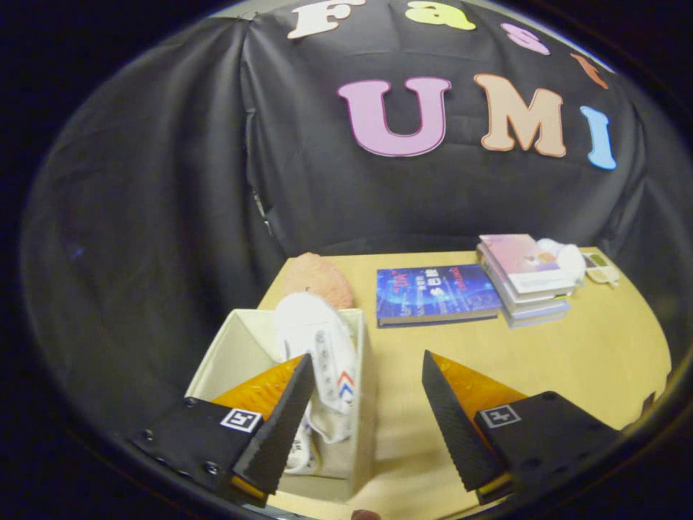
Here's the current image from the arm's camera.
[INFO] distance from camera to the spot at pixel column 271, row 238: 82.5 cm.
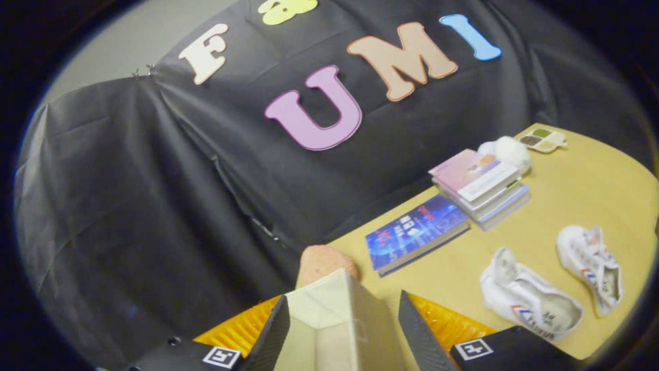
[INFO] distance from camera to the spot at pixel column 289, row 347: 32.3 cm.
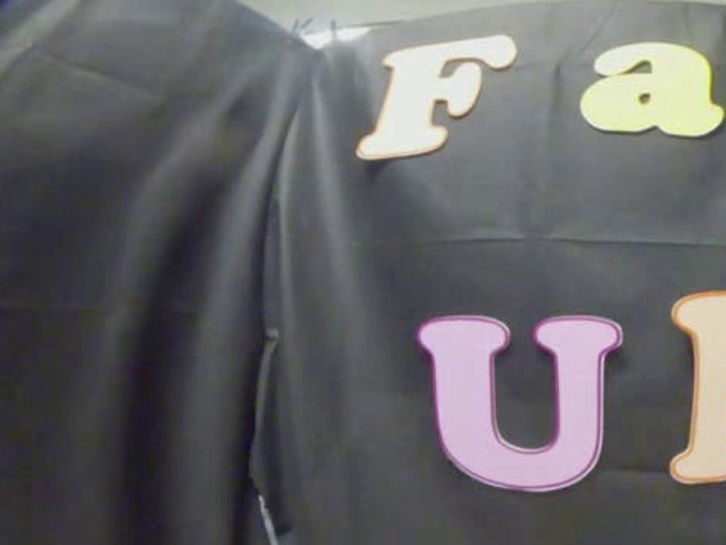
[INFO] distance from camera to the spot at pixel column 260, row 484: 87.6 cm.
